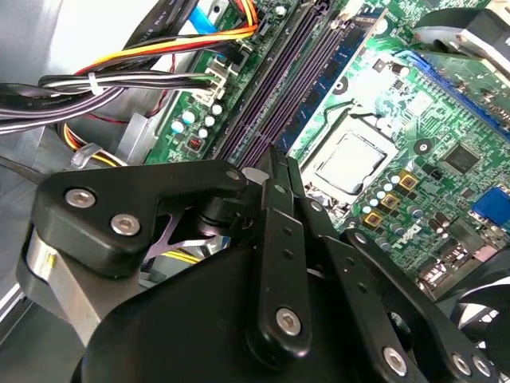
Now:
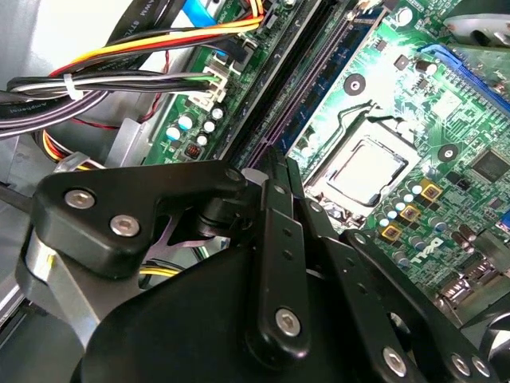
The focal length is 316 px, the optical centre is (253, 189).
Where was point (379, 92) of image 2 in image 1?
[360, 92]
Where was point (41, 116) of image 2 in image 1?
[67, 109]
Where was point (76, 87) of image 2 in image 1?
[98, 84]
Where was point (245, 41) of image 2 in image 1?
[241, 45]
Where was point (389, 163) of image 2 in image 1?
[370, 155]
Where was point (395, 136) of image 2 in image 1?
[375, 131]
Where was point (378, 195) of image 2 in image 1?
[361, 184]
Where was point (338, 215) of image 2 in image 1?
[325, 203]
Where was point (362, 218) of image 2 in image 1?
[347, 205]
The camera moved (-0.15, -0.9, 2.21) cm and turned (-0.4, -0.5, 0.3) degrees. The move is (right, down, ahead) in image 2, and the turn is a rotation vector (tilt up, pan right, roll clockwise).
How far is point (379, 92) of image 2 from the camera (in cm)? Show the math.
Match in image 1: (360, 92)
Lens distortion: small
Corrected for the turn = (360, 92) rotated by (0.4, 0.5, -0.3) degrees = (363, 89)
Shift in x = 363 - 379 = -16 px
Pixels from centre = 363 - 253 = 110 px
Depth = (focal length × move right - pixels from centre × move ahead) / shift = (316 × (-0.15) - 110 × 2.21) / (-16) = (-47.4 - 243.1) / (-16) = -290.5 / (-16) = 18.2 cm
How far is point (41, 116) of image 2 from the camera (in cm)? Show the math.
Match in image 1: (67, 109)
Lens distortion: small
Corrected for the turn = (67, 109) rotated by (0.4, 0.5, -0.3) degrees = (70, 108)
Shift in x = 70 - 41 = 29 px
Pixels from centre = 70 - 253 = -183 px
Depth = (focal length × move right - pixels from centre × move ahead) / shift = (316 × (-0.15) - (-183) × 2.21) / 29 = (-47.4 - (-404.43)) / 29 = 357.03 / 29 = 12.3 cm
